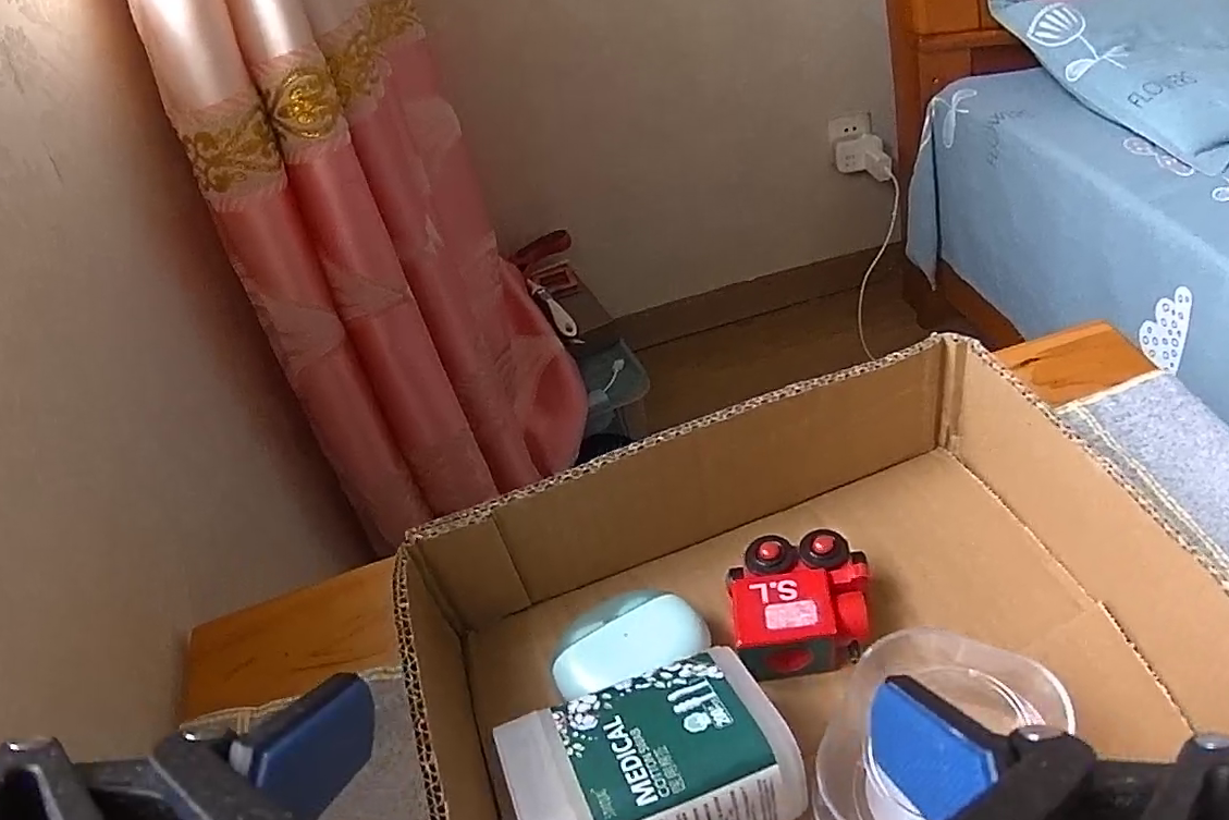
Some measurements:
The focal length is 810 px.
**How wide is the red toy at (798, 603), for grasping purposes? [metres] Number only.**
0.050

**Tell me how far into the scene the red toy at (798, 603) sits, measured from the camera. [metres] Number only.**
0.282

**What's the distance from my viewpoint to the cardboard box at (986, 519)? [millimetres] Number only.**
329

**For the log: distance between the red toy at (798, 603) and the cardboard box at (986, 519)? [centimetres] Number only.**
11.1

